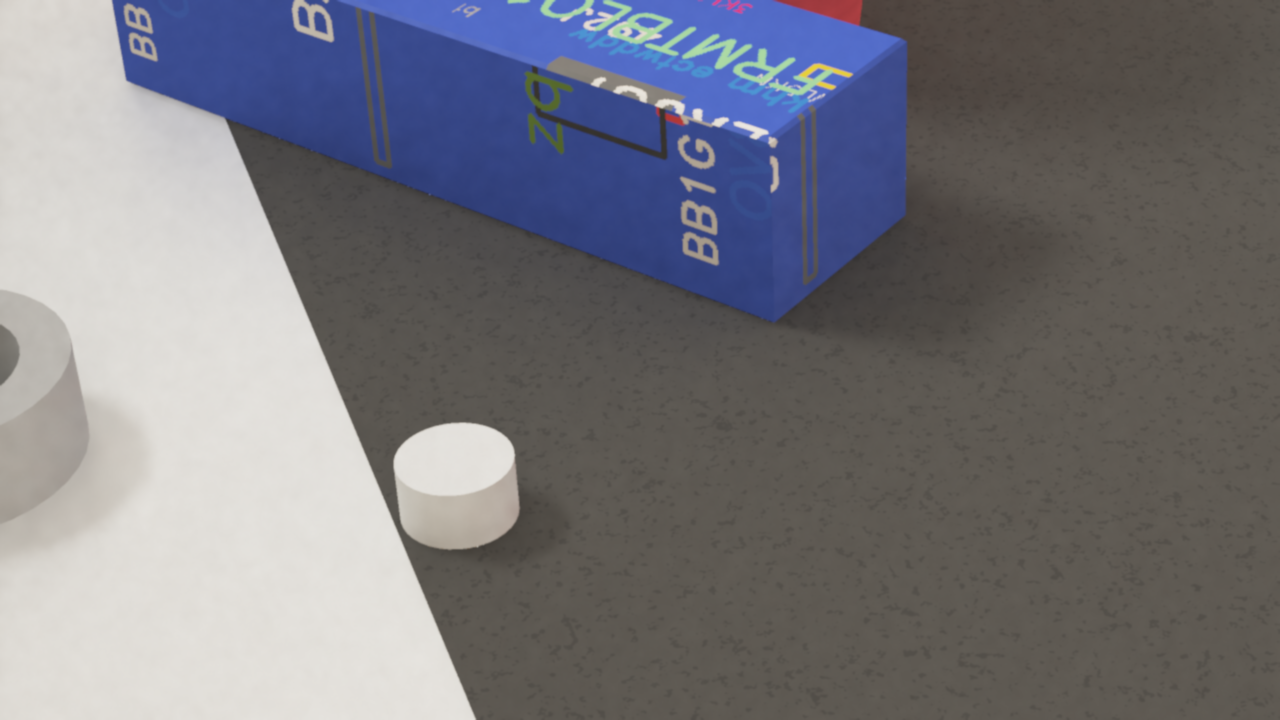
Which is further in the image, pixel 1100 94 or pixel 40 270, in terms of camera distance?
pixel 1100 94

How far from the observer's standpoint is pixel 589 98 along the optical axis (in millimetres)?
493

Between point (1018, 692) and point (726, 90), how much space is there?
0.13 meters

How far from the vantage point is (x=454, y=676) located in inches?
16.41

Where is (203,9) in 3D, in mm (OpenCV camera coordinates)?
(-90, -72, 551)

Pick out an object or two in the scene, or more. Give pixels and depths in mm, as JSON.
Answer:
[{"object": "cap", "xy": [457, 486], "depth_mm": 438}]

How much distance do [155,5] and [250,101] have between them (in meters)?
0.03

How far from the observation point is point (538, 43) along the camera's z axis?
503 mm

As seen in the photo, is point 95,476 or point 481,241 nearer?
point 95,476

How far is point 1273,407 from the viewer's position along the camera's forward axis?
0.46 meters

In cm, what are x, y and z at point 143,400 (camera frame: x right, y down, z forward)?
(-8.9, 0.7, 48.2)

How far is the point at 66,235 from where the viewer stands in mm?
531

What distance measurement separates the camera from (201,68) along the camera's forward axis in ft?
1.84

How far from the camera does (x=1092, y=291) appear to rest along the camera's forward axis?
496 millimetres

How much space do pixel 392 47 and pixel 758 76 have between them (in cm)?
7.7

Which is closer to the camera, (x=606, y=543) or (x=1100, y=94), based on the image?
(x=606, y=543)

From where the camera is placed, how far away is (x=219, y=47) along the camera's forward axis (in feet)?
1.82

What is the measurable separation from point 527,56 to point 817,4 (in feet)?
0.28
